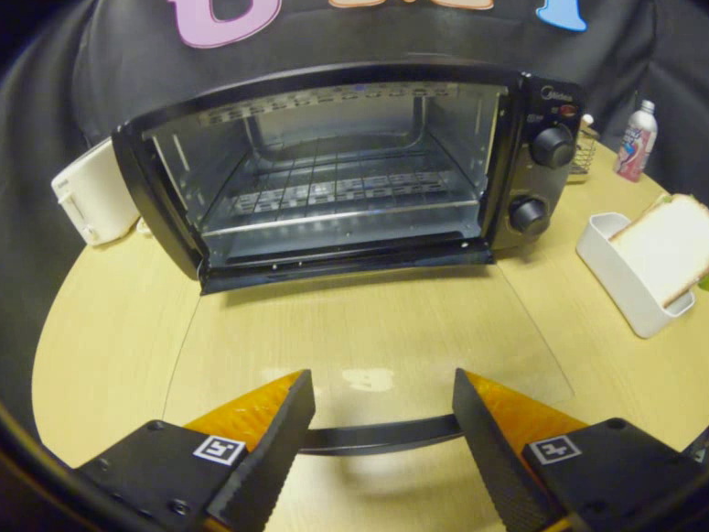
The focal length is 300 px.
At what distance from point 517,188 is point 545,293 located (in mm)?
119

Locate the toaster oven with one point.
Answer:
[349,173]

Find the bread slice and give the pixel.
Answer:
[669,247]

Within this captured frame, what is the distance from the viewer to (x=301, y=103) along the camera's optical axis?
15.0 cm

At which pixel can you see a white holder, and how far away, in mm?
[625,284], 193 mm

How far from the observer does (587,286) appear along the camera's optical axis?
0.23 m

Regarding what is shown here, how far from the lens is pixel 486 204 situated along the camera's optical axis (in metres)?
0.22

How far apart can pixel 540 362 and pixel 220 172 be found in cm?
34.4

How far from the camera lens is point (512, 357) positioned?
20.0cm

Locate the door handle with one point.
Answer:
[376, 437]

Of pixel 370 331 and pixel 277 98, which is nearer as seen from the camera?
pixel 277 98

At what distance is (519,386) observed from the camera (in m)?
0.18

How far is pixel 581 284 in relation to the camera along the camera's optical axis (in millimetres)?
237

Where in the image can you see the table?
(102, 346)

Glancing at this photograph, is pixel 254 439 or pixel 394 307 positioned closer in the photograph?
pixel 254 439

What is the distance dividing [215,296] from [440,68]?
0.30 meters

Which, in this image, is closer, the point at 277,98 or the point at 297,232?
the point at 277,98

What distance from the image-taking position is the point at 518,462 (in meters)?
0.06

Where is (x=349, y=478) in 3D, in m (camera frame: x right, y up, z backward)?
(-0.010, -0.166, -0.155)

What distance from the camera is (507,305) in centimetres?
23.5

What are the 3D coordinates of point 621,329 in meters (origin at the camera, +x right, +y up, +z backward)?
(0.245, -0.072, -0.191)

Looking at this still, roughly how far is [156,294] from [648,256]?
536 millimetres
